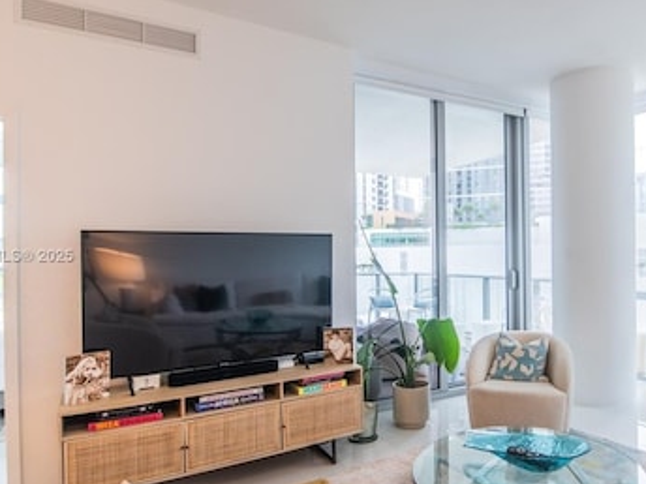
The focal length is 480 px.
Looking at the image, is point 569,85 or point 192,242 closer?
point 192,242

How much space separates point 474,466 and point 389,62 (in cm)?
316

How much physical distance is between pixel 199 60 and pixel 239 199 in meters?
0.90

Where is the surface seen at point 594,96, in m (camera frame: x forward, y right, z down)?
(3.74, 2.30, -1.24)

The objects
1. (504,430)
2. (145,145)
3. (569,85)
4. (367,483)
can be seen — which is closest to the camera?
(504,430)

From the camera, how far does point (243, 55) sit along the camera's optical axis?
349 centimetres

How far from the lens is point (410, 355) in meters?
3.70

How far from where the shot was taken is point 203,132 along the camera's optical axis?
339cm

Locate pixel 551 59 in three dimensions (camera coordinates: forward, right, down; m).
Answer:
(3.67, 1.86, -1.49)

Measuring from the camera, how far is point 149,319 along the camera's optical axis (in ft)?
9.58

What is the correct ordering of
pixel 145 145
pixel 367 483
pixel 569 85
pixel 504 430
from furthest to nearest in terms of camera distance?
pixel 569 85
pixel 145 145
pixel 367 483
pixel 504 430

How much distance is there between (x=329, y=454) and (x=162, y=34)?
9.31 ft

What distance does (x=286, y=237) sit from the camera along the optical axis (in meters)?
3.24

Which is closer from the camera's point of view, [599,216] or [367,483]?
[367,483]

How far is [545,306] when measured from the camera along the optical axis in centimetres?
473

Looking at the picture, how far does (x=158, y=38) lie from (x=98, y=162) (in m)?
0.85

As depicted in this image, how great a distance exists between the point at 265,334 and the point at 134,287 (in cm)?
77

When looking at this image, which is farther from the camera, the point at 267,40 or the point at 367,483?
the point at 267,40

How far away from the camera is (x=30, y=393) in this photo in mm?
3004

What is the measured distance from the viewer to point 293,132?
3607 millimetres

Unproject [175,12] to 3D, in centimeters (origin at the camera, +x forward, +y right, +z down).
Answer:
(335, -85, -142)

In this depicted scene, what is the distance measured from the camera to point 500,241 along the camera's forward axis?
4.65m

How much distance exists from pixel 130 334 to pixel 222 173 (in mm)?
1149
